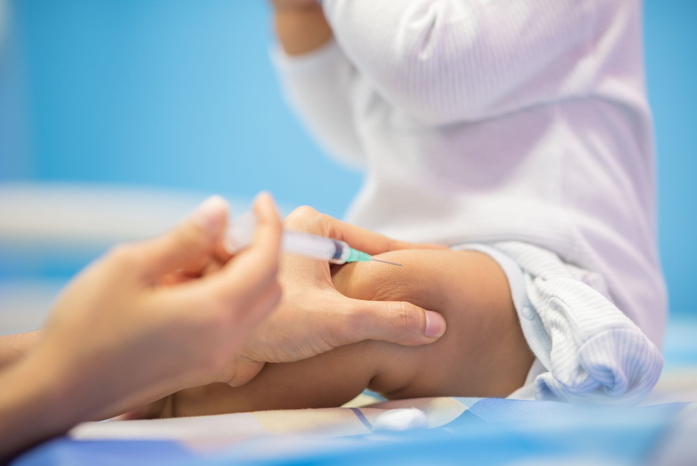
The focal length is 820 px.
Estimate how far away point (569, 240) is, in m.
0.50
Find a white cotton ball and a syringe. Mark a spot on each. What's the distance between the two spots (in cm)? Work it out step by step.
White cotton ball: at (400, 420), depth ≈ 37.7 cm
Syringe: at (296, 243), depth ≈ 36.6 cm
Difference in the image plane ≈ 9.4 cm
Depth difference = 37.7 - 36.6 = 1.1 cm
Distance = √(difference in the image plane² + depth difference²) = √(9.4² + 1.1²) = 9.5 cm
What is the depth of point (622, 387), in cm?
39.5
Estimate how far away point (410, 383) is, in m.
0.45
